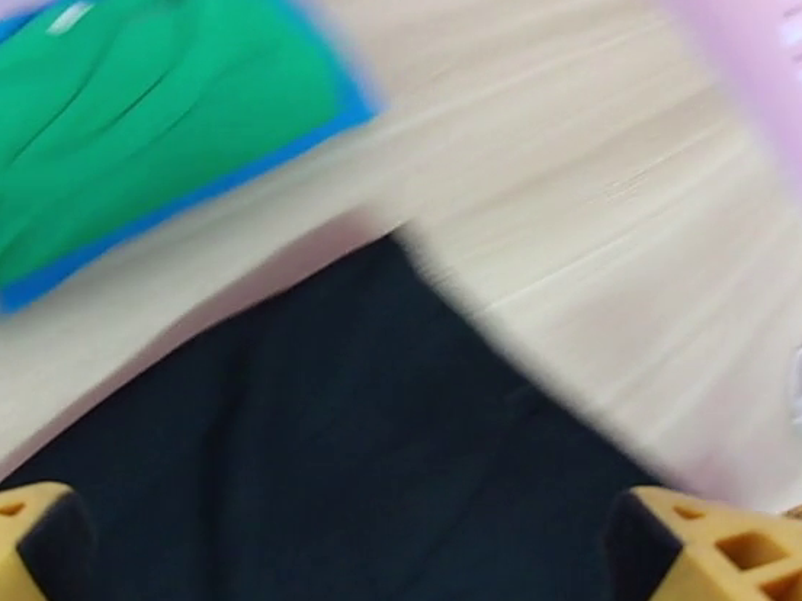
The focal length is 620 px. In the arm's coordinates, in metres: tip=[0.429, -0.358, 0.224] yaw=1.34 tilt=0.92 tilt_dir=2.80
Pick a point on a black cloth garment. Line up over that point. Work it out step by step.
Black cloth garment: at (331, 482)
Going straight down, the gripper lands at: (278, 508)
Error right in the image ≈ 0.026 m
Error up in the image ≈ 0.014 m
Image right, in the arm's axes = (cos(yaw), sin(yaw)) = (cos(1.34), sin(1.34)) = (0.229, 0.973)
Image up, in the arm's axes = (-sin(yaw), cos(yaw)) = (-0.973, 0.229)
Move = error right × image right + error up × image up = 0.026 × (0.229, 0.973) + 0.014 × (-0.973, 0.229) = (-0.008, 0.029) m
New position = tip + move = (0.429, -0.358) + (-0.008, 0.029) = (0.421, -0.329) m
Length of the move = √((-0.008)² + 0.029²) = 0.030 m
Already lined up (within 0.02 m)? 0.030 ≥ 0.02, so no
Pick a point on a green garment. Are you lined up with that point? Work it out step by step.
Green garment: at (77, 129)
Going straight down, the gripper lands at: (278, 508)
Error right in the image ≈ -0.112 m
Error up in the image ≈ 0.171 m
Image right, in the arm's axes = (cos(yaw), sin(yaw)) = (cos(1.34), sin(1.34)) = (0.229, 0.973)
Image up, in the arm's axes = (-sin(yaw), cos(yaw)) = (-0.973, 0.229)
Move = error right × image right + error up × image up = -0.112 × (0.229, 0.973) + 0.171 × (-0.973, 0.229) = (-0.192, -0.070) m
New position = tip + move = (0.429, -0.358) + (-0.192, -0.070) = (0.237, -0.428) m
Length of the move = √((-0.192)² + (-0.070)²) = 0.204 m
Lined up (within 0.02 m)? 0.204 ≥ 0.02, so no
